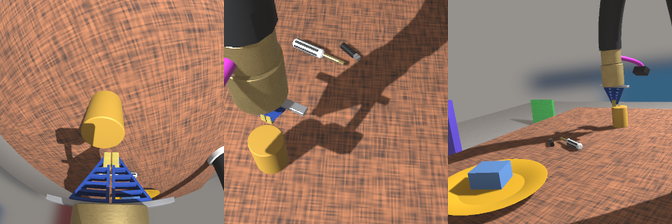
range delta the spot at (44, 63) minus the cylinder at (103, 121) - 2.6 cm
the spot at (17, 113)–the cylinder at (103, 121) distance - 20.5 cm
range to the spot at (45, 111) - 18.6 cm
the spot at (211, 83) or the spot at (208, 135) farther away - the spot at (208, 135)
the spot at (17, 113) distance to camera - 18.9 cm
the spot at (134, 36) z-depth - 12.2 cm
the spot at (107, 101) depth (from camera) - 13.6 cm
estimated 3D distance, the spot at (208, 135) to the spot at (45, 111) - 37.0 cm
